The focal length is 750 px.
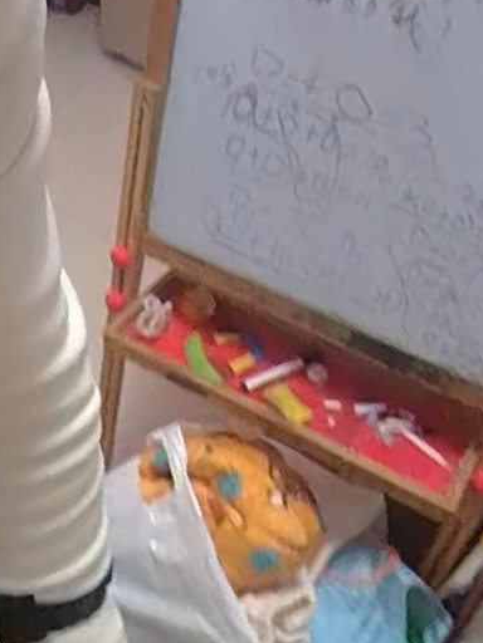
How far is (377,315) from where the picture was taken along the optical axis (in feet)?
3.259

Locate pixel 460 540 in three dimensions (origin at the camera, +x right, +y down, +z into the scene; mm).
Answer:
(299, 299, 1034)

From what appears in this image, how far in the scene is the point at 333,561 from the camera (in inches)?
45.08

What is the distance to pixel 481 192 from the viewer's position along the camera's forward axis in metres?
0.869

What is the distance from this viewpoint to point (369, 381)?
1.107m

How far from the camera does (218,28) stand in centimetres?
94.8

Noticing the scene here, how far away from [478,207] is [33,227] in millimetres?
661

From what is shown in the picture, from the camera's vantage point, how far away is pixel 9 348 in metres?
0.349

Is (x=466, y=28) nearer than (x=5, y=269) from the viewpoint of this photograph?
No

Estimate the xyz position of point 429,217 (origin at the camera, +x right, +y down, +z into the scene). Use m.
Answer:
(0.228, -0.126, 0.907)

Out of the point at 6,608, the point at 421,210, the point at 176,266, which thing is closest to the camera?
the point at 6,608

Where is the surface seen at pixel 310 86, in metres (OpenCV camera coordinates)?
(0.084, -0.291, 0.919)

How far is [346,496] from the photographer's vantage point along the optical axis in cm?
122.1

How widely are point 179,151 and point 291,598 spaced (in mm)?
617

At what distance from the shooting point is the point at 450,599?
3.397 ft

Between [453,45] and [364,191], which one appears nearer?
[453,45]

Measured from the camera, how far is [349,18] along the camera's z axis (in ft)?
2.846

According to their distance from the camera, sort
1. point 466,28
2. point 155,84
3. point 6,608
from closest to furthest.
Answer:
1. point 6,608
2. point 466,28
3. point 155,84

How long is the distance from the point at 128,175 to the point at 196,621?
611 mm

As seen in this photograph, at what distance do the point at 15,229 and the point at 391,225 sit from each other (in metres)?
0.685

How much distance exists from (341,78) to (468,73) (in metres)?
0.148

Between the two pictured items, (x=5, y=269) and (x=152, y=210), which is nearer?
(x=5, y=269)

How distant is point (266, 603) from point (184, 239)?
0.508 m
